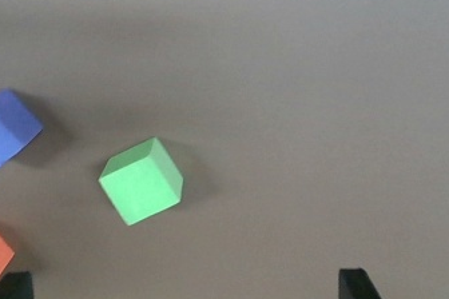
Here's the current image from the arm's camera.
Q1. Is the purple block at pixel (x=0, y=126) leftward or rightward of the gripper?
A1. left

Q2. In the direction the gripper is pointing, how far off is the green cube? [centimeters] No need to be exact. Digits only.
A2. 35

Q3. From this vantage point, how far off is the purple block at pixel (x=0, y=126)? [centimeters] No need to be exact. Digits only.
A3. 50

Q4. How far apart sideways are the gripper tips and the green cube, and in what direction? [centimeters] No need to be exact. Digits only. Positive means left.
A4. 7

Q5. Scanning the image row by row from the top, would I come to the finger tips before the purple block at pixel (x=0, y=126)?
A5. no

